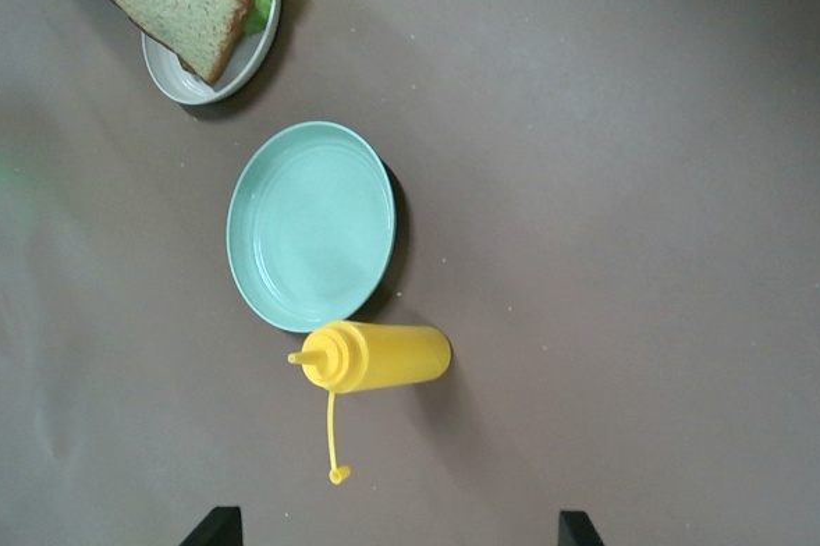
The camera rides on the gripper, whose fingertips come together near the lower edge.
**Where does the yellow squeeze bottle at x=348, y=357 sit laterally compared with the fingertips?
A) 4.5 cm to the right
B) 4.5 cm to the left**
B

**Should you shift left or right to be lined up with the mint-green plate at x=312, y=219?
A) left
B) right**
A

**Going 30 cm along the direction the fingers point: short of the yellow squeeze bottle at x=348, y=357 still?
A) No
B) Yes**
A

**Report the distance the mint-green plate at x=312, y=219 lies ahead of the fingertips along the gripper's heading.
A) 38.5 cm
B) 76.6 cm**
A

